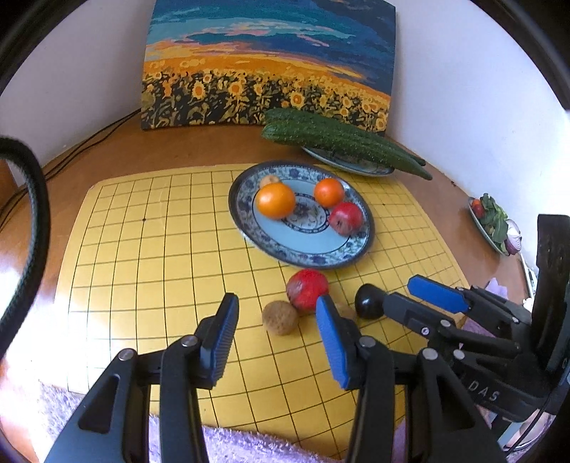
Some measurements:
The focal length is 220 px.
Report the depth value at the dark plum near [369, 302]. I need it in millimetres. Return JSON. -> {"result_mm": 150}
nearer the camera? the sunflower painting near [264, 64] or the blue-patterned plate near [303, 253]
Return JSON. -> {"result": "blue-patterned plate"}
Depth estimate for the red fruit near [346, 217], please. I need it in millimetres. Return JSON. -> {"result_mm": 191}
